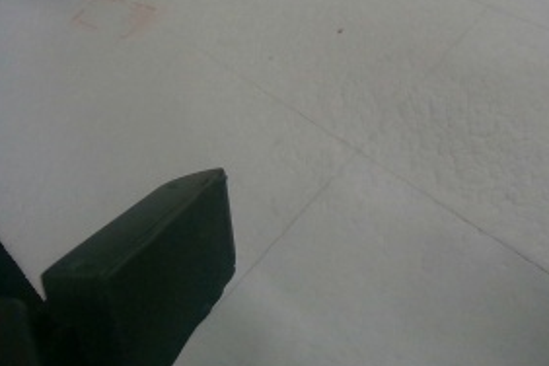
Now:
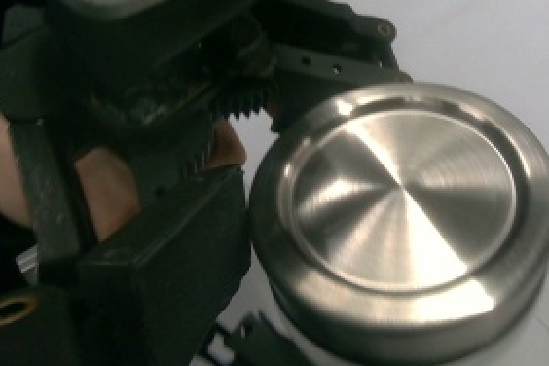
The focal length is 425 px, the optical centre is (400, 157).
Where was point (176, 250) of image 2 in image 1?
on the gripper
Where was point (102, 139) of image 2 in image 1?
out of view
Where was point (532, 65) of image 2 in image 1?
out of view
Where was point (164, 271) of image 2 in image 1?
on the gripper
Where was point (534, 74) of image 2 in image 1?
out of view
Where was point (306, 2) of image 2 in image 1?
out of view
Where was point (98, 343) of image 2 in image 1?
on the gripper
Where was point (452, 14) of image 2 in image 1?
out of view
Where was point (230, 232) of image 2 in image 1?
on the gripper
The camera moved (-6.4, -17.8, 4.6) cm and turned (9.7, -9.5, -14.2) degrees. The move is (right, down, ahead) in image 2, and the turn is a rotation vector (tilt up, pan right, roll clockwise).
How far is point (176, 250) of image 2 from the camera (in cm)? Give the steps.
Same point in image 1: it moves with the camera, so can't triangulate
Depth ≈ 7.3 cm
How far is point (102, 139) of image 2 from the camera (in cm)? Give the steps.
Same point in image 1: out of view, so can't triangulate
Depth ≈ 9.2 cm
